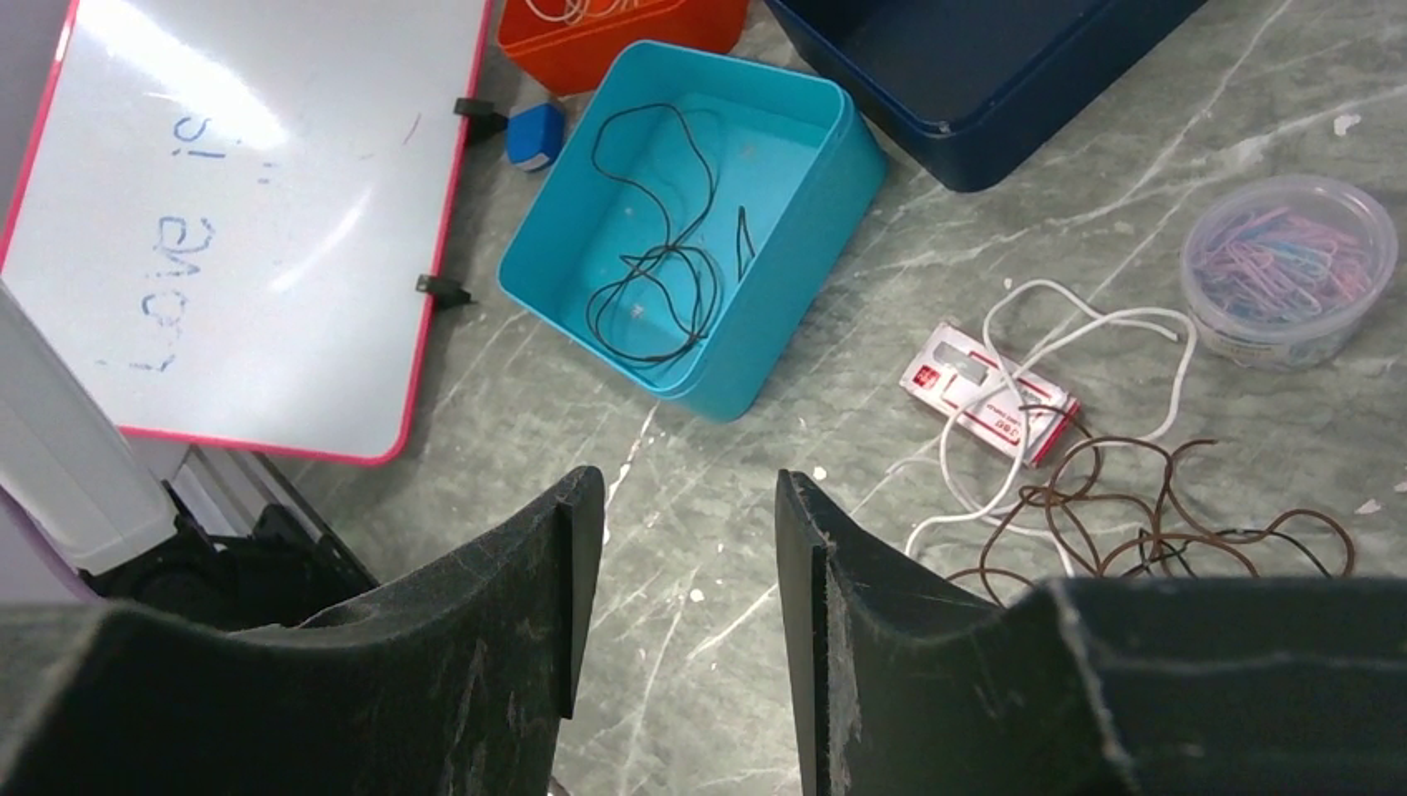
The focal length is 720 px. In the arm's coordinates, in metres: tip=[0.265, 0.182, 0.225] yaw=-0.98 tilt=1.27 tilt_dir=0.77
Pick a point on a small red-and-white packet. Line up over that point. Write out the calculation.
Small red-and-white packet: pixel (949, 373)
Going straight down, the gripper lands at: (948, 576)
Gap right in the image ≈ 0.016 m
Gap up in the image ≈ 0.090 m
Image right, in the arm's axes = (cos(yaw), sin(yaw)) = (cos(-0.98), sin(-0.98)) = (0.557, -0.830)
Image up, in the arm's axes = (-sin(yaw), cos(yaw)) = (0.830, 0.557)
Move = gap right · image right + gap up · image up = 0.016 · (0.557, -0.830) + 0.090 · (0.830, 0.557) = (0.084, 0.037) m
New position = tip + move = (0.265, 0.182) + (0.084, 0.037) = (0.349, 0.219) m
Length of the move = √(0.084² + 0.037²) = 0.092 m
Lined up before the move (within 0.02 m)? 0.092 ≥ 0.02, so no
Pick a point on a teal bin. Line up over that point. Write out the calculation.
Teal bin: pixel (730, 133)
Going straight down, the gripper lands at: (948, 576)
Gap right in the image ≈ -0.104 m
Gap up in the image ≈ 0.283 m
Image right, in the arm's axes = (cos(yaw), sin(yaw)) = (cos(-0.98), sin(-0.98)) = (0.557, -0.830)
Image up, in the arm's axes = (-sin(yaw), cos(yaw)) = (0.830, 0.557)
Move = gap right · image right + gap up · image up = -0.104 · (0.557, -0.830) + 0.283 · (0.830, 0.557) = (0.177, 0.244) m
New position = tip + move = (0.265, 0.182) + (0.177, 0.244) = (0.442, 0.426) m
Length of the move = √(0.177² + 0.244²) = 0.301 m
Lined up before the move (within 0.02 m)? 0.301 ≥ 0.02, so no
